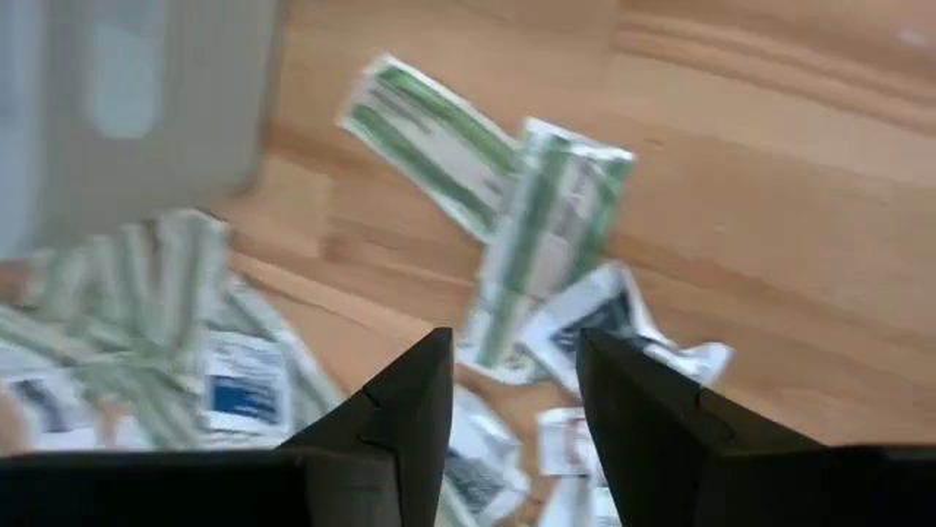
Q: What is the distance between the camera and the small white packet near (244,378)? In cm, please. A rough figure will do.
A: 22 cm, roughly.
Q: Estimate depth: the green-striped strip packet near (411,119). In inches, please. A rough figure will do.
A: Roughly 6 in.
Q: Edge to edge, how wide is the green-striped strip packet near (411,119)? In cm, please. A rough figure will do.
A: Something like 3 cm.
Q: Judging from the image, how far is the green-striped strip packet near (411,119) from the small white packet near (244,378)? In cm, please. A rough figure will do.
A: Around 14 cm.
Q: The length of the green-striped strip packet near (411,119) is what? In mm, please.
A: Estimated 65 mm.
